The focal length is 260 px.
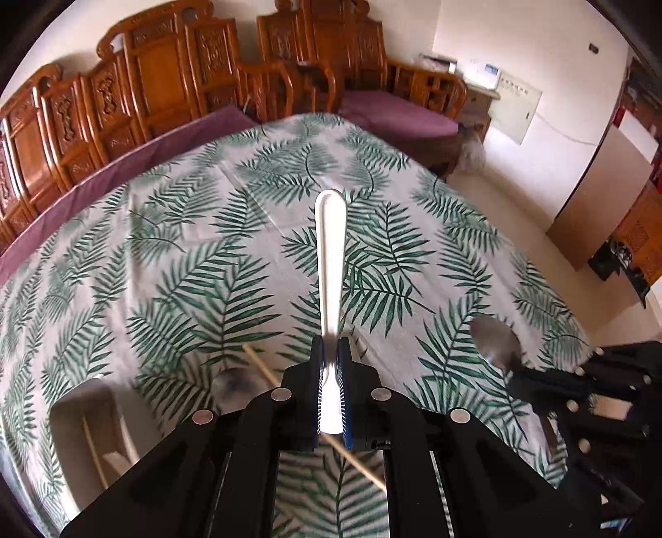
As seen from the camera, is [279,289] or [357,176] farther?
[357,176]

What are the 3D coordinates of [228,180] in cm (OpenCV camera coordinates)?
(-16.3, -16.1, 35.9)

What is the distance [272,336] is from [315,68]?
774 mm

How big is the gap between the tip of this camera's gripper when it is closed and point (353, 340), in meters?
0.104

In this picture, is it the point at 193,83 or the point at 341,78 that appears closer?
the point at 341,78

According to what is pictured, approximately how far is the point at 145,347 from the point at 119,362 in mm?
41

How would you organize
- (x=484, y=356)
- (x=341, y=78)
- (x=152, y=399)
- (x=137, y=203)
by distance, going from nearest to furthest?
(x=152, y=399) < (x=484, y=356) < (x=137, y=203) < (x=341, y=78)

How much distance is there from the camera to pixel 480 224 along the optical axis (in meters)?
0.338

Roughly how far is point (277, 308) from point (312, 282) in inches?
1.79

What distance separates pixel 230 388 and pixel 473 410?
0.740 ft

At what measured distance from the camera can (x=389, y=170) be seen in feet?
1.301

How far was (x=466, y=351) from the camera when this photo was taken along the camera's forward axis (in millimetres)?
226

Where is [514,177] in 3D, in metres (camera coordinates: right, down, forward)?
(1.189, -0.675, 1.235)

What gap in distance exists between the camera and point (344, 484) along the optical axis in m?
0.157

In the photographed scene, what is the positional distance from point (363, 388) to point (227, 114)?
42.37 inches

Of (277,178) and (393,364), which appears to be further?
(277,178)

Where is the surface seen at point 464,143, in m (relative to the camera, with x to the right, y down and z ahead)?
(0.804, -0.830, 1.216)

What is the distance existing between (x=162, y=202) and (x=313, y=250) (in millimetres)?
269

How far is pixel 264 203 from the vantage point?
0.329 meters

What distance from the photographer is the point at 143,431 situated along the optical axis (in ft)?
0.514

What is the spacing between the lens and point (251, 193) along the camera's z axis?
1.119 ft

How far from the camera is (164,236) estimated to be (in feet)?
0.951

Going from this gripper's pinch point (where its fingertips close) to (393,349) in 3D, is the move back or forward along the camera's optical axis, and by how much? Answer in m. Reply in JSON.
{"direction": "forward", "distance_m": 0.096}

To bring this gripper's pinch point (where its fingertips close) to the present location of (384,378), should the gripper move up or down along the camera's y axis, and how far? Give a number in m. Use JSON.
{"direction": "down", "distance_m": 0.050}

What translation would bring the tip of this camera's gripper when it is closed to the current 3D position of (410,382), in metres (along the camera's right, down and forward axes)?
(0.072, 0.056, 0.079)

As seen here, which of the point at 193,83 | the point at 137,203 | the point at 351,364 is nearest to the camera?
the point at 351,364

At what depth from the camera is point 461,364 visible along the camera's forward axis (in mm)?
218
